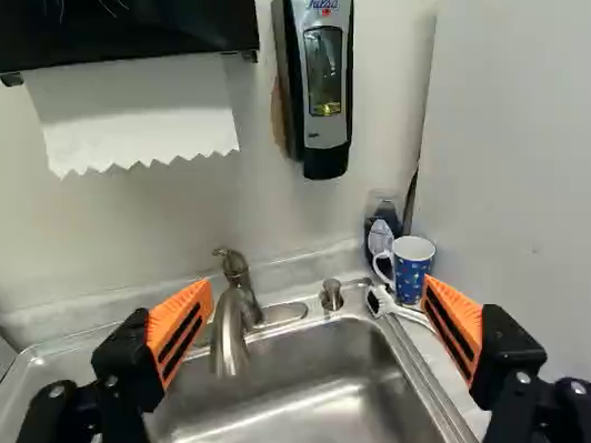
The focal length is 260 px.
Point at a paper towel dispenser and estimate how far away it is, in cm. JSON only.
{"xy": [31, 6], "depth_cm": 19.4}
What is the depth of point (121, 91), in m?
0.274
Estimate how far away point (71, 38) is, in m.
0.215
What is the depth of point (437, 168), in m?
0.519
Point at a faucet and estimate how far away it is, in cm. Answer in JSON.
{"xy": [231, 311], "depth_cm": 37.6}
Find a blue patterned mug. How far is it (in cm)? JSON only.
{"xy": [411, 255], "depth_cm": 56.0}
